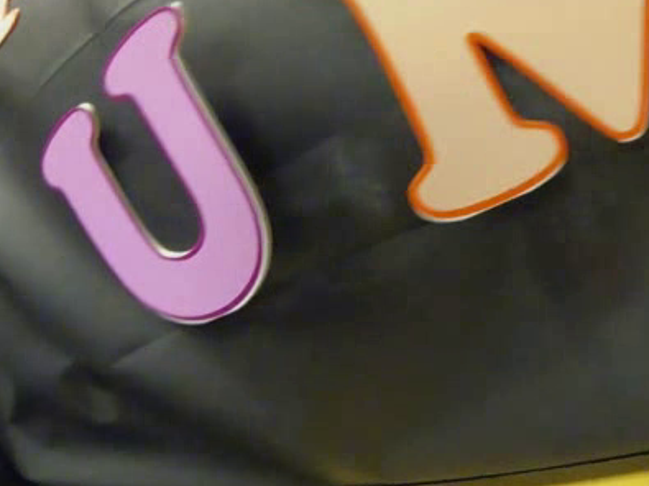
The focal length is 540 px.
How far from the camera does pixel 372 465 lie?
555mm

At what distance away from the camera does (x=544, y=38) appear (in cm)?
34.7

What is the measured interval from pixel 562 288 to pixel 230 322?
0.325 meters

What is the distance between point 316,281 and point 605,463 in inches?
14.21

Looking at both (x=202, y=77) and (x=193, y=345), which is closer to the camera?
(x=202, y=77)

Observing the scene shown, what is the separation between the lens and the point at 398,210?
0.429 m

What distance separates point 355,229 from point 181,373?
285mm

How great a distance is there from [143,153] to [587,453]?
0.561 m

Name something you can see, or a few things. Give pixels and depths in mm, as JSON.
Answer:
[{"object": "black booth cloth", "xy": [554, 311], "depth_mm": 398}]

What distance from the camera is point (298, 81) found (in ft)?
1.435

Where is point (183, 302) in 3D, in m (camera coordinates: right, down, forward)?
(-0.149, 0.060, 0.536)

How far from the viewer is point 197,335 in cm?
55.4

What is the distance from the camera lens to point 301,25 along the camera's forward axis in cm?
42.7

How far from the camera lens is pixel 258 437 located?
58.3cm

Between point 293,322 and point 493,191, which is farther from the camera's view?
point 293,322

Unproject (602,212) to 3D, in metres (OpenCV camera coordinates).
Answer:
(0.204, -0.034, 0.360)

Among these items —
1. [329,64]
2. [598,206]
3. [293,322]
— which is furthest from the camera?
[293,322]

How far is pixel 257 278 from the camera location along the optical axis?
1.625 feet
